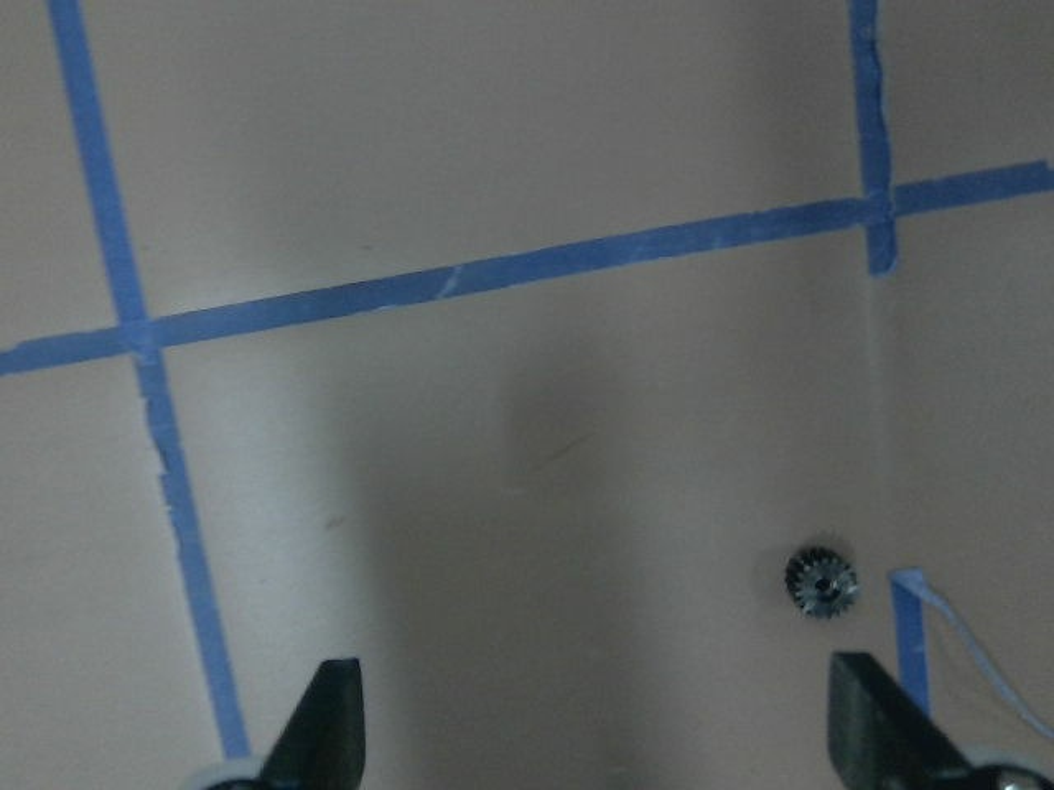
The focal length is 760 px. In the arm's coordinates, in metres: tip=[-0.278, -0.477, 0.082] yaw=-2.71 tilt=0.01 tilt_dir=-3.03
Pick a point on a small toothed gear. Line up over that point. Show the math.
Small toothed gear: pixel (820, 580)
Spot straight below the gripper: (567, 531)
Gap right in the picture ≈ 0.086 m
Gap up in the picture ≈ -0.018 m
Picture right, in the arm's axes = (cos(yaw), sin(yaw)) = (cos(-2.71), sin(-2.71)) = (-0.908, -0.418)
Picture up, in the arm's axes = (-sin(yaw), cos(yaw)) = (0.418, -0.908)
Move = gap right × picture right + gap up × picture up = 0.086 × (-0.908, -0.418) + (-0.018) × (0.418, -0.908) = (-0.086, -0.020) m
New position = tip + move = (-0.278, -0.477) + (-0.086, -0.020) = (-0.364, -0.497) m
Distance to move = √((-0.086)² + (-0.020)²) = 0.088 m
Already lined up (within 0.02 m)? 0.088 ≥ 0.02, so no
